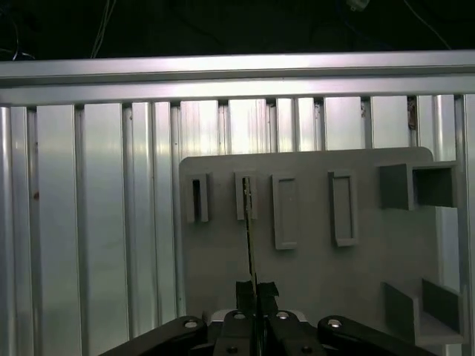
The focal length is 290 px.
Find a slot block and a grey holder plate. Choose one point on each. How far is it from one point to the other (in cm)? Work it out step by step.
Slot block: pixel (240, 182), depth ≈ 22.7 cm
Grey holder plate: pixel (312, 274), depth ≈ 23.6 cm
Gap across the image ≈ 9.3 cm
Depth gap = 23.6 − 22.7 = 0.9 cm
Straight-line distance = √(gap across the image² + depth gap²) = √(9.3² + 0.9²) = 9.3 cm
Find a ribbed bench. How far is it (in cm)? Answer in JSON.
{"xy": [96, 222], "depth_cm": 24.4}
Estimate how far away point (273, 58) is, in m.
0.245
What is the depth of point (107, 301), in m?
0.243
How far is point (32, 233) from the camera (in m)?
0.243
